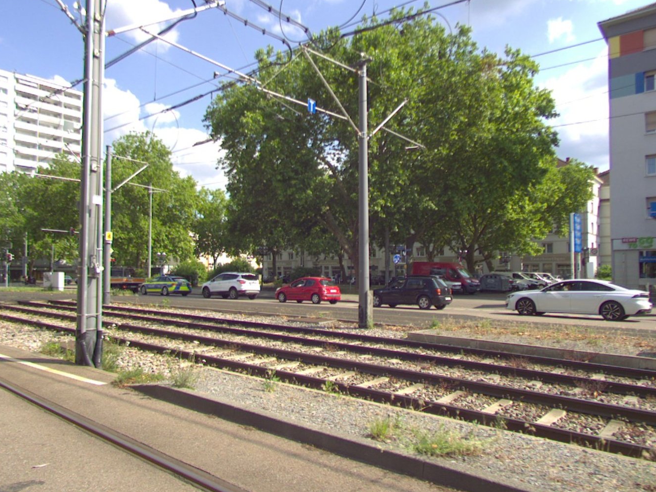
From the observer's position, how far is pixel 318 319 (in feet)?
51.8

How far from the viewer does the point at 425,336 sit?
11.9m

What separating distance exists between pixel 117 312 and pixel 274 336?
10.7 metres

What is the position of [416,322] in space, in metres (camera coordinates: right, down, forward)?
(2.70, 2.28, 15.28)

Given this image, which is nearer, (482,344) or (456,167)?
(482,344)

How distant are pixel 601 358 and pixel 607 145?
3244 cm

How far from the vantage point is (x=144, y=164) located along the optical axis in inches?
3015

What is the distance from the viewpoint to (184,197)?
75.1 meters

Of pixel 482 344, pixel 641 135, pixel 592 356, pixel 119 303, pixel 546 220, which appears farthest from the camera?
pixel 546 220

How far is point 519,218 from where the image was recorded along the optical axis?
50.7 m

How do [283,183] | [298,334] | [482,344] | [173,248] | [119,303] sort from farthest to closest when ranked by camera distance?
[173,248]
[283,183]
[119,303]
[298,334]
[482,344]

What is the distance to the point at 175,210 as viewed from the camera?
244ft

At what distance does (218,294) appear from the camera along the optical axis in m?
30.9

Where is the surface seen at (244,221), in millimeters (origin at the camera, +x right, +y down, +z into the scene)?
(-7142, -1998, 41399)

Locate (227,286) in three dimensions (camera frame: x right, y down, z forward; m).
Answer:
(-6.37, 2.48, 30.48)

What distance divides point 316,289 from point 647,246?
23.9 m

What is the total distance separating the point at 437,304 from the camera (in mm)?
21854

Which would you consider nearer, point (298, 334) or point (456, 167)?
point (298, 334)

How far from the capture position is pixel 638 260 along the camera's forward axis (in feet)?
115

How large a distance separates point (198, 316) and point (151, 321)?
2.90 metres

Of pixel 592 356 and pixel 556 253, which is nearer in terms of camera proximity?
pixel 592 356

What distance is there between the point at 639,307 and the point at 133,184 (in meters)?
58.0

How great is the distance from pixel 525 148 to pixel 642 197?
971cm
